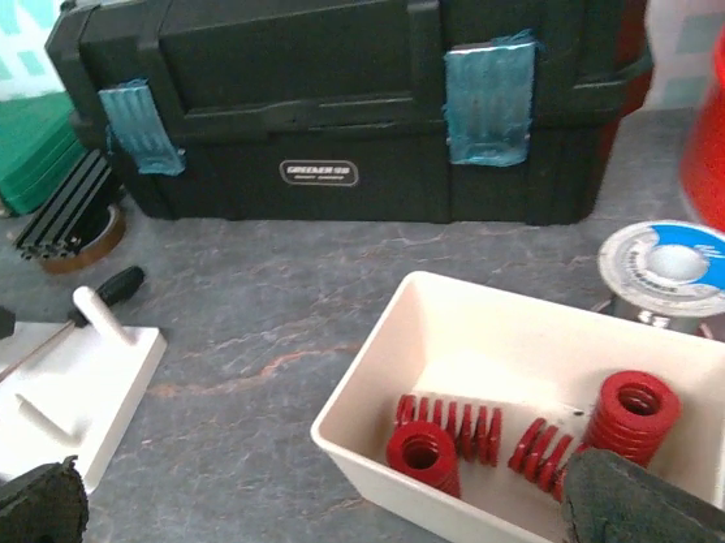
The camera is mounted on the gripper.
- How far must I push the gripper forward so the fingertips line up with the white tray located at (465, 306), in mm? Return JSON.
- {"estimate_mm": 166}
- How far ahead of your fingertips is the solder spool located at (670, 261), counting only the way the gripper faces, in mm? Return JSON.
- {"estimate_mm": 164}
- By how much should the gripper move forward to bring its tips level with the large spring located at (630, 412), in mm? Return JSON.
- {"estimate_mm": 114}
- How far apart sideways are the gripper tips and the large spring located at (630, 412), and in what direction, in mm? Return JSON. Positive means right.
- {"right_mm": 144}
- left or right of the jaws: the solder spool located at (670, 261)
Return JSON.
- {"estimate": "right"}
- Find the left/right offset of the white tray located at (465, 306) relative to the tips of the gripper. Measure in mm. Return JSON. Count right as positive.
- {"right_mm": 79}
